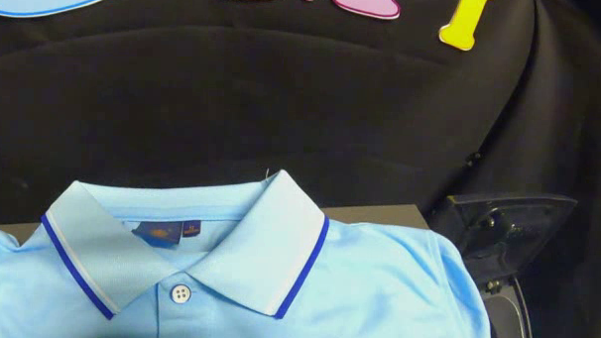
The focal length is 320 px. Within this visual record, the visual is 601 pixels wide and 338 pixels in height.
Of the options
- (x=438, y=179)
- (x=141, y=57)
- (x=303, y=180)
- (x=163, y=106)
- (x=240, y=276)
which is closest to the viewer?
(x=240, y=276)

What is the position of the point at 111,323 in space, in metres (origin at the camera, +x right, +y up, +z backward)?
(-0.086, -0.082, -0.113)

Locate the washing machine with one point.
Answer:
(505, 282)

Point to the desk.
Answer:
(381,215)

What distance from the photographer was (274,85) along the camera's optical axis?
631 mm

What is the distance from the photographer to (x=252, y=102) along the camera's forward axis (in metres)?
0.639

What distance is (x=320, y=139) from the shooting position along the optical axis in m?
0.766

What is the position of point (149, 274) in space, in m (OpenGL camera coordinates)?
(-0.072, -0.058, -0.135)

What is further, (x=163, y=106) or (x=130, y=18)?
(x=163, y=106)

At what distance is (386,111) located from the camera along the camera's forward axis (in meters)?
0.773

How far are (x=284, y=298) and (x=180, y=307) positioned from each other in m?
0.051

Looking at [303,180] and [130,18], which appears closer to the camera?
[130,18]

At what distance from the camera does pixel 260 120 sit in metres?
0.675

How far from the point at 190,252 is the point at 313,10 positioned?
561 millimetres

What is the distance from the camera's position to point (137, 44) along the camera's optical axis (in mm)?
460

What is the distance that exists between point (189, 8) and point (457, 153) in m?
0.902

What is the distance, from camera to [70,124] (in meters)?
0.500

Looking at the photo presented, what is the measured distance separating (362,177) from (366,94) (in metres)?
0.296

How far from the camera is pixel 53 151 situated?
1.693ft
